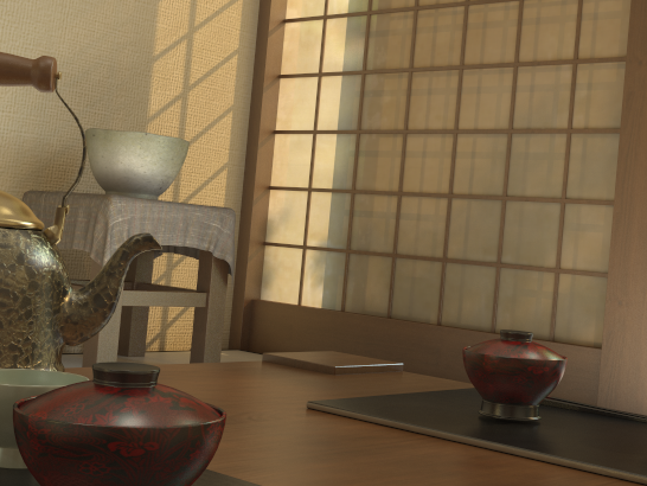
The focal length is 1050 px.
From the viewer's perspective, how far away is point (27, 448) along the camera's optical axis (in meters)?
0.49

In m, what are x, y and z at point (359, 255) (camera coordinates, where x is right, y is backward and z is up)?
(0.15, -4.35, -0.05)

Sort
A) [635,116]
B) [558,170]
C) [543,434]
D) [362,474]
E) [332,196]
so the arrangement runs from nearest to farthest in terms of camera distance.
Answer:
[362,474], [543,434], [635,116], [558,170], [332,196]

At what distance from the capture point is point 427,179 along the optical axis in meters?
4.12

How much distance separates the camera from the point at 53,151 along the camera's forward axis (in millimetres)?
4063

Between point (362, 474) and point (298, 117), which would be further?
point (298, 117)

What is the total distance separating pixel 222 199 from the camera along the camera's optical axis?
183 inches

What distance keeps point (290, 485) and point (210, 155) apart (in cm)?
396

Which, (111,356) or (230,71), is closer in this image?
(111,356)

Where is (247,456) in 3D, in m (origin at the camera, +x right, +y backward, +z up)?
(-0.05, -0.77, -0.15)

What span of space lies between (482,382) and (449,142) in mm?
3153

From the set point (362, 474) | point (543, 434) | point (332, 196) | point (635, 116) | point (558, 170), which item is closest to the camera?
point (362, 474)

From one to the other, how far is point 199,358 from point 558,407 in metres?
2.81

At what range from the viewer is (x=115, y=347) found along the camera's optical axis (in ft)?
11.6

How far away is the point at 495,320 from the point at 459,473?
3140mm

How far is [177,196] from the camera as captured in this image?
4.48 m

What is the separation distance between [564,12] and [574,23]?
60 mm

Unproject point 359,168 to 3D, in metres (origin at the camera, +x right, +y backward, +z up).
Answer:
(0.15, -4.38, 0.31)

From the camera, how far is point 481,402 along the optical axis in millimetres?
1084

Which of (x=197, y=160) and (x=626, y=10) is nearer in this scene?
(x=626, y=10)

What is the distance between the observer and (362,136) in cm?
438

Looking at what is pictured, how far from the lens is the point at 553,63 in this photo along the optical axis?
3.73 m

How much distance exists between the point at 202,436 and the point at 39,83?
1.64ft
